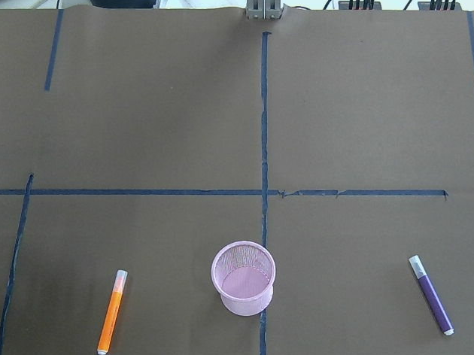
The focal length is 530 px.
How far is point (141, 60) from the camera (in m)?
0.991
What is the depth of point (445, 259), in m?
0.858
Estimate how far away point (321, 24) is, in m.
1.028
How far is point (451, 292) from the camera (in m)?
0.837
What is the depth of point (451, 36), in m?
1.020
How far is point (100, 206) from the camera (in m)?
0.888
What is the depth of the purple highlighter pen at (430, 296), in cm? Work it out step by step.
Actual span ≈ 13.6 cm
Edges: (412, 256), (449, 335)
Span in pixels = sqrt((449 - 412)^2 + (335 - 256)^2) = 87 px
Depth = focal length * actual span / span in pixels = 530 * 13.6 / 87 = 82.9 cm
